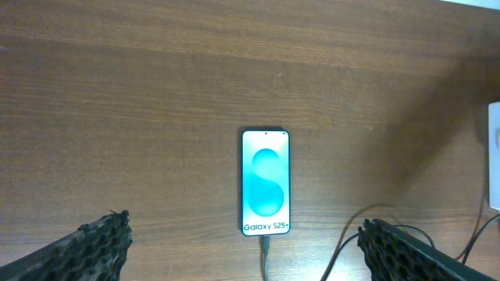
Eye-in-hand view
Input: How far is the phone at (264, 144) from where the fingertips are?
A: 21.0 inches
B: 11.6 inches
Output: B
